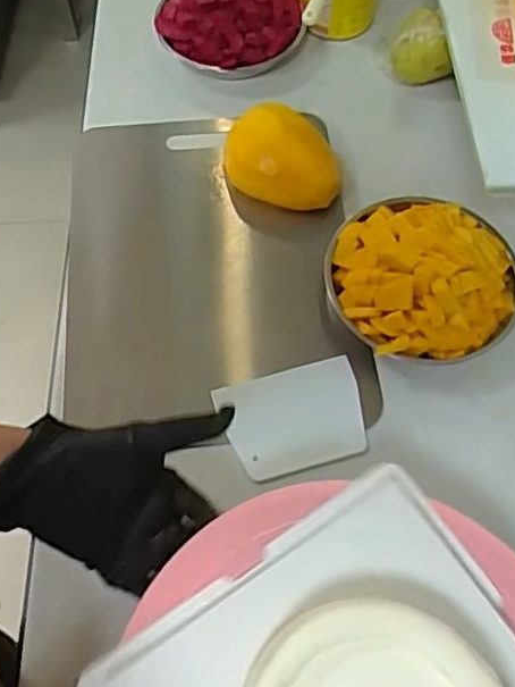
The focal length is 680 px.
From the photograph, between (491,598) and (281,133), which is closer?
(491,598)

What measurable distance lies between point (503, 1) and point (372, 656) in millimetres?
604

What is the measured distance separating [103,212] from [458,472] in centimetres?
48.1

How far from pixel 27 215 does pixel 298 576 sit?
5.031 feet

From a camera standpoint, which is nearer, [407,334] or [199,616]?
[199,616]

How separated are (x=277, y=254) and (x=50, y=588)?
385mm

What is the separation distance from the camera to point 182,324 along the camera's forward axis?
2.386 ft

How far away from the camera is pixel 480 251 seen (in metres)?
0.654

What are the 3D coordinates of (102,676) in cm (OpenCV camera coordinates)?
(-9.0, 19.2, 40.4)

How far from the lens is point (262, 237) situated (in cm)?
72.2

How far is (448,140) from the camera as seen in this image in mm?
770

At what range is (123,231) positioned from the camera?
0.783m

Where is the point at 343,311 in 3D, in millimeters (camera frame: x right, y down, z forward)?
(80, -31, 639)

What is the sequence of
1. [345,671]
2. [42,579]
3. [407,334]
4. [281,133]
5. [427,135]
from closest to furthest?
[345,671] → [42,579] → [407,334] → [281,133] → [427,135]

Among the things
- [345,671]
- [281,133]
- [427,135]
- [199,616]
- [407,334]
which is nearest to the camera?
[345,671]

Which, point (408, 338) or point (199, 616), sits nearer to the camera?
point (199, 616)

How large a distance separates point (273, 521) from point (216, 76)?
0.563 meters

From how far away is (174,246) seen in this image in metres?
0.762

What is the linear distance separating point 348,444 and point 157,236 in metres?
0.327

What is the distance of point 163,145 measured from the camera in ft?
2.556

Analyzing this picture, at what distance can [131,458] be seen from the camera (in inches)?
18.69

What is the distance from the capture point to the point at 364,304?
630 mm

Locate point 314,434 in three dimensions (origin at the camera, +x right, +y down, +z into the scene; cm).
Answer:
(5.1, 8.1, 62.0)
